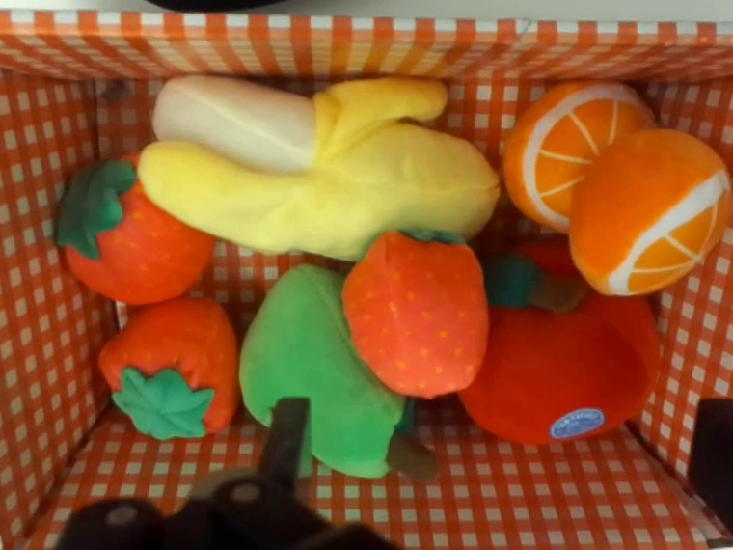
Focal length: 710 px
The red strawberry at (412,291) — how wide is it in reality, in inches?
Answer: Around 1.9 in
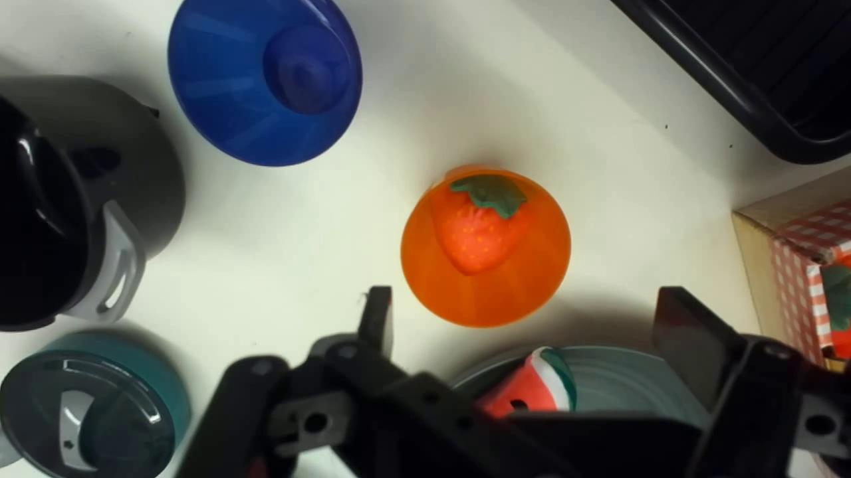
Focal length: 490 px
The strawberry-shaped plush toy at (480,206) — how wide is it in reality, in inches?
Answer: Around 2.1 in
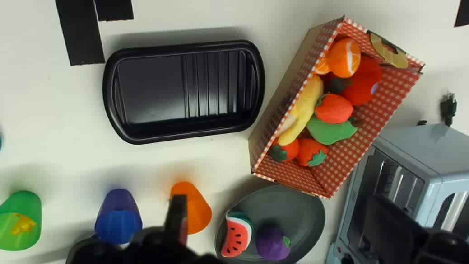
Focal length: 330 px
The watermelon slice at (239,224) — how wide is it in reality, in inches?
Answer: Around 2.0 in
